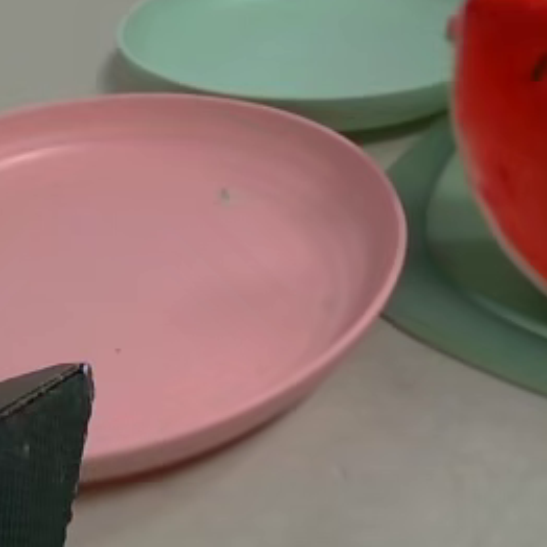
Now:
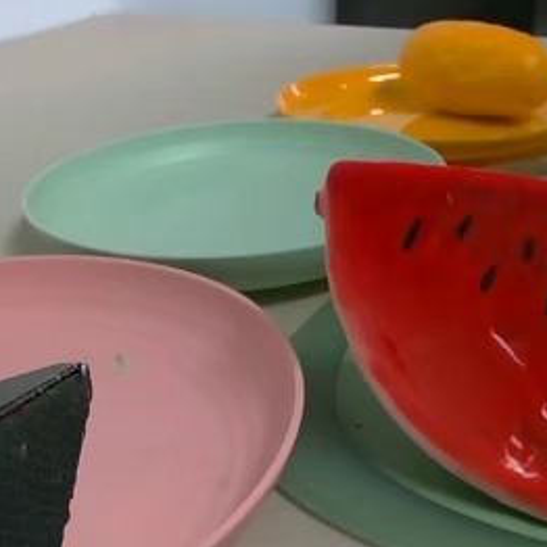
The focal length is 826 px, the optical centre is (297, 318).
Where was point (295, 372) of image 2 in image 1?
[397, 210]
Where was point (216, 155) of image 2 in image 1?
out of view
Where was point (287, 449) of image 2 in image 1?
[392, 280]
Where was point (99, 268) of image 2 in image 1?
[198, 105]
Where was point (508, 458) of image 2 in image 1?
out of view
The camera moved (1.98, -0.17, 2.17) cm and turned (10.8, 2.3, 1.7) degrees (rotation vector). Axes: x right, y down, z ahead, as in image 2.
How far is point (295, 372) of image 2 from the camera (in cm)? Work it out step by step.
Same point in image 1: (397, 210)
Lens distortion: small
Without the rotation = (397, 210) rotated by (-10.8, -2.3, -1.7) degrees = (362, 364)
Shift in x = 362 − 295 = 67 px
Pixels from centre = 362 − 297 = 65 px
Depth = (focal length × move right − pixels from centre × move ahead) / shift = (826 × 1.98 − 65 × 2.17) / 67 = (1635.48 − 141.05) / 67 = 1494.43 / 67 = 22.3 cm
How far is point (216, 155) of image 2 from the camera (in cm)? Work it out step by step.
Same point in image 1: out of view, so can't triangulate
Estimated depth ≈ 44.8 cm
